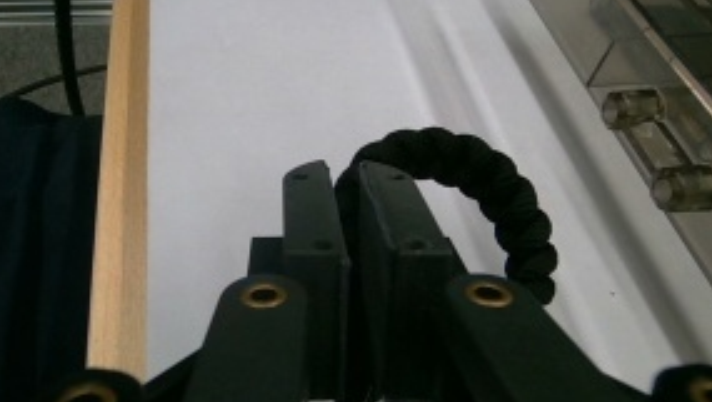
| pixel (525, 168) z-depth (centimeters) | 19.3 |
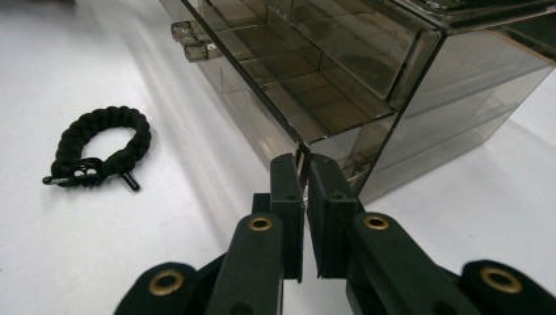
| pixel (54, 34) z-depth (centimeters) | 25.2 |
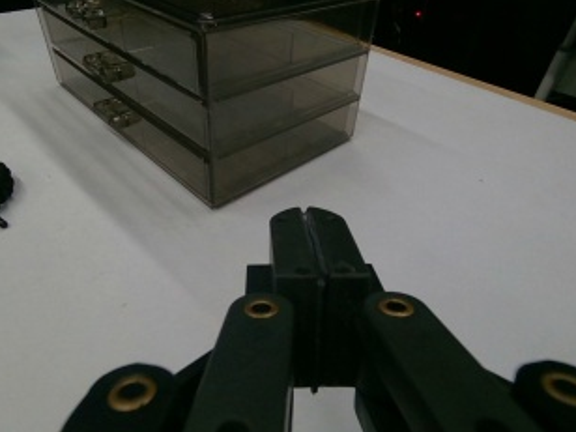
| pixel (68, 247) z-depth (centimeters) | 21.2 |
